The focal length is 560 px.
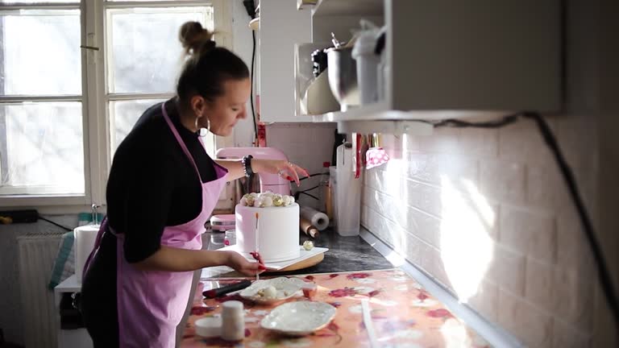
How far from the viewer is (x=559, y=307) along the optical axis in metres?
0.94

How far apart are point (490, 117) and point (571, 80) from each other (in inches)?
10.4

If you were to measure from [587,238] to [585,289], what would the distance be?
0.08 meters

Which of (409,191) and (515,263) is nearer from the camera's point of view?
(515,263)

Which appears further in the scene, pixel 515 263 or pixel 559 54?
pixel 515 263

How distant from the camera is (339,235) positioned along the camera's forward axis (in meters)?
2.44

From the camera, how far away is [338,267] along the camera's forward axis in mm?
1864

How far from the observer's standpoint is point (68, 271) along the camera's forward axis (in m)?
2.84

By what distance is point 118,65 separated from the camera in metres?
3.01

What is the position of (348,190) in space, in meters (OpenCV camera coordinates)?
(0.17, 0.07, 2.48)

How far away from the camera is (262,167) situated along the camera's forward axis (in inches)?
79.7

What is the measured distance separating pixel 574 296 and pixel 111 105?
264cm

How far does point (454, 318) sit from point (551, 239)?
0.41m

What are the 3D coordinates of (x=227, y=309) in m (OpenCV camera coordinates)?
(-0.17, 0.29, 1.17)

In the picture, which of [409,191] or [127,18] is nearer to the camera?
[409,191]

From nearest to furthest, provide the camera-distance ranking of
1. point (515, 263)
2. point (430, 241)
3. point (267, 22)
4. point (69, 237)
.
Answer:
point (515, 263)
point (430, 241)
point (267, 22)
point (69, 237)

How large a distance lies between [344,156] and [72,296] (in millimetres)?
1369

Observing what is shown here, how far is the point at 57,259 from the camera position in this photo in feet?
9.36

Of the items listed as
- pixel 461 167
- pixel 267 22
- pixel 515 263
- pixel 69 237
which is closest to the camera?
pixel 515 263

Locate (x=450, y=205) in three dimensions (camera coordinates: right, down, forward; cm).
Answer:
(36, 8, 142)

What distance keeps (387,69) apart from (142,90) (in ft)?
7.98

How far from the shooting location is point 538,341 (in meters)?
1.02

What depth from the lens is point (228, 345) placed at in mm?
1157
